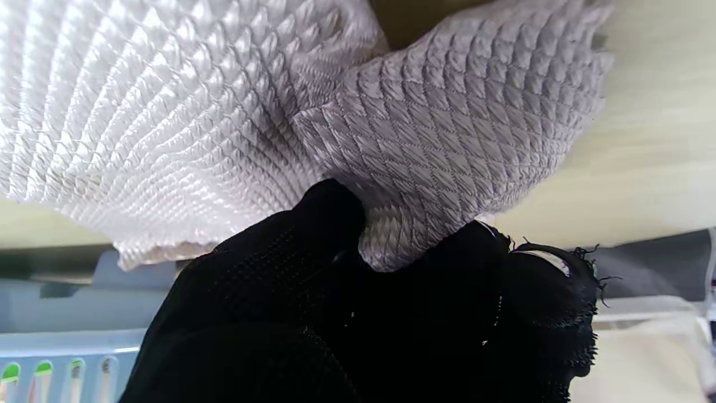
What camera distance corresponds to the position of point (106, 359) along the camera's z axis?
0.616 ft

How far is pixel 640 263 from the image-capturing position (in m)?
0.506

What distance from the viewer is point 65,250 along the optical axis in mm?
213

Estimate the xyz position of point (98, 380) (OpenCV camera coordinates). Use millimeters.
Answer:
(-153, 106, 185)

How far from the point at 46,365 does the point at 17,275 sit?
0.298 ft

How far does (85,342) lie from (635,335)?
724 mm

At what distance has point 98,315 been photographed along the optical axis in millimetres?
189

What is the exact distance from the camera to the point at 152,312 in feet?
0.643

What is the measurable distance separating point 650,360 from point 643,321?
6.0 centimetres

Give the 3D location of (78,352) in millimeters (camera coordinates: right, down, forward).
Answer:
(-159, 86, 178)

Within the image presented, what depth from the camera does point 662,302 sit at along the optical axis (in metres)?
0.492

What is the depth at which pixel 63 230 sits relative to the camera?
0.174 m

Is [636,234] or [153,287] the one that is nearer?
[153,287]

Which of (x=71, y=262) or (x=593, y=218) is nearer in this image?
(x=71, y=262)

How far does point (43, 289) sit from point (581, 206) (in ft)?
1.279

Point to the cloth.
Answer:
(425, 168)

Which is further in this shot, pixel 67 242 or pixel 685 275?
pixel 685 275

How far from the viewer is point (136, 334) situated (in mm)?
183
